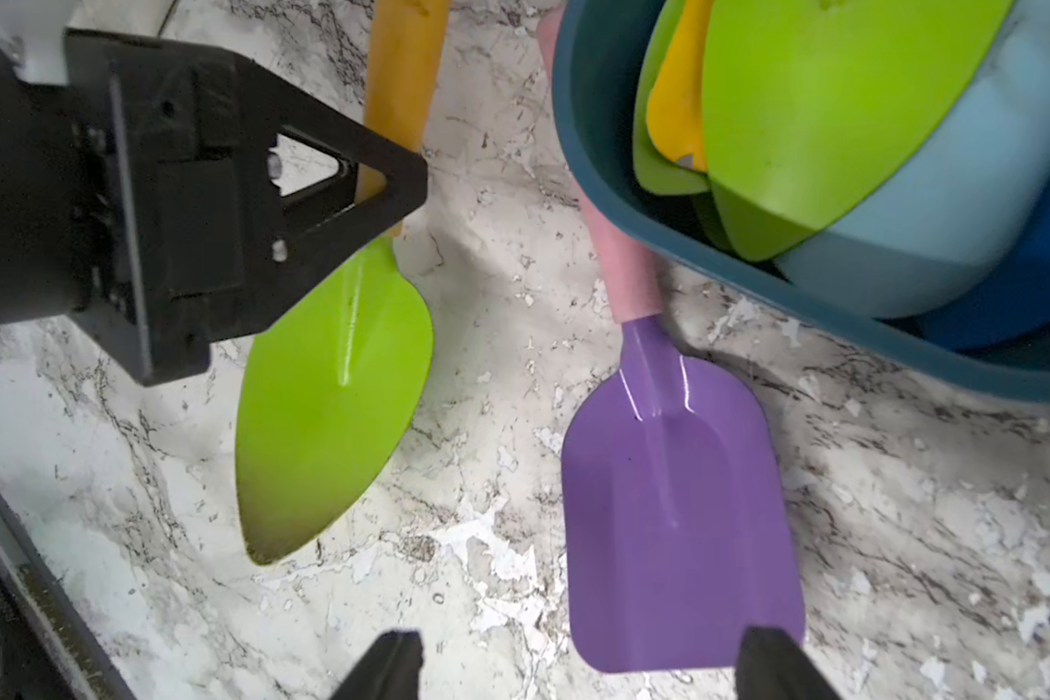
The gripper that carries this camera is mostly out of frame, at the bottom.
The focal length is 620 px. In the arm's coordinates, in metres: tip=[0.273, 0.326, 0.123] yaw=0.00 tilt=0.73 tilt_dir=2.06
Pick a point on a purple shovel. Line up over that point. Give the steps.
Purple shovel: pixel (679, 540)
Going straight down, the gripper lands at: (698, 553)
Offset right in the image ≈ -0.007 m
Offset up in the image ≈ 0.002 m
Image right, in the arm's axes = (cos(yaw), sin(yaw)) = (cos(0.00), sin(0.00)) = (1.000, 0.000)
Image up, in the arm's axes = (-sin(yaw), cos(yaw)) = (0.000, 1.000)
Move = offset right * image right + offset up * image up = -0.007 * (1.000, 0.000) + 0.002 * (0.000, 1.000) = (-0.007, 0.002) m
New position = tip + move = (0.273, 0.326) + (-0.007, 0.002) = (0.266, 0.328) m
Length of the move = sqrt((-0.007)^2 + 0.002^2) = 0.007 m
Lined up before moving (within 0.02 m)? 0.007 < 0.02, so yes
